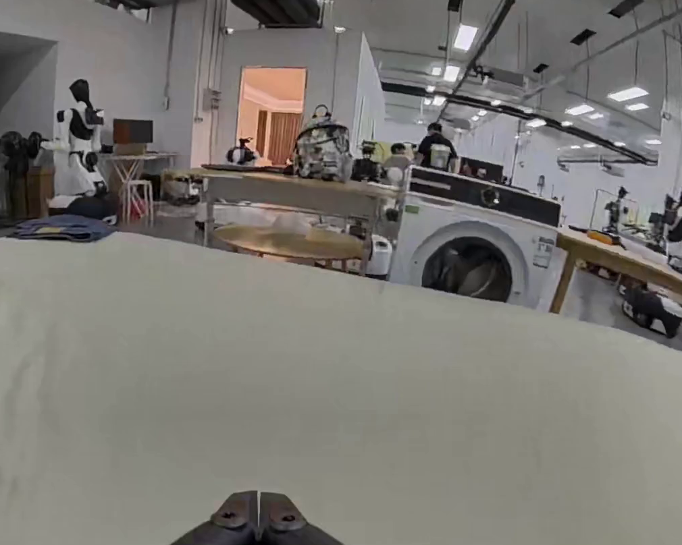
1. Estimate how far from the lens the spot at pixel [441, 238] is. [cm]
approx. 138 cm
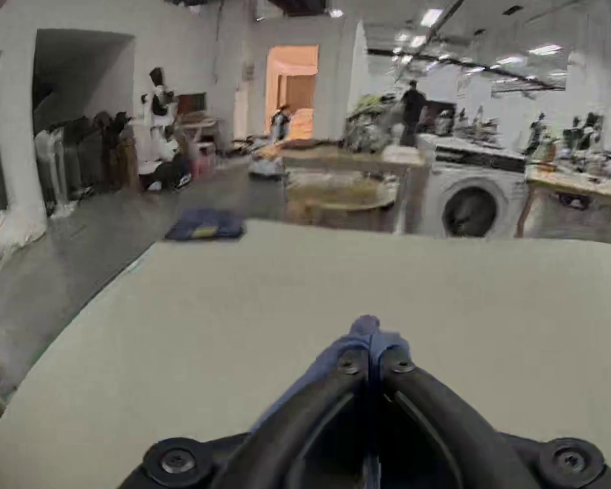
2. Estimate how far from the lens the spot at pixel [394, 237] is. [cm]
approx. 96 cm
